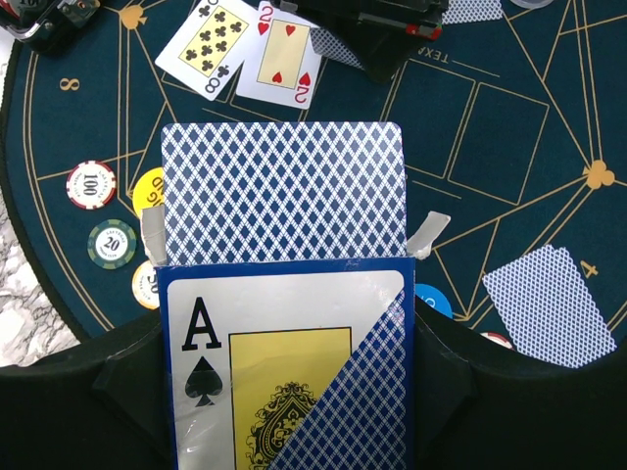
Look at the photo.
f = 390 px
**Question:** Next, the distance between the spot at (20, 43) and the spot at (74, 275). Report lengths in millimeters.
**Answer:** They're about 209 mm apart.

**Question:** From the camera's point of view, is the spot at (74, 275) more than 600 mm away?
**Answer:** no

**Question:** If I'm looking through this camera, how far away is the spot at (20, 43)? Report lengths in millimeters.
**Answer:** About 328 mm from the camera.

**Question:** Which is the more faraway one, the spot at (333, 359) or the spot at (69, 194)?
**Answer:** The more distant is the spot at (69, 194).

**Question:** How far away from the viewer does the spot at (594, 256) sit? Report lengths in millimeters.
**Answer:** 300 mm.

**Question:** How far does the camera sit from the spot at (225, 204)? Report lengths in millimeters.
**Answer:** Somewhere near 98 mm.

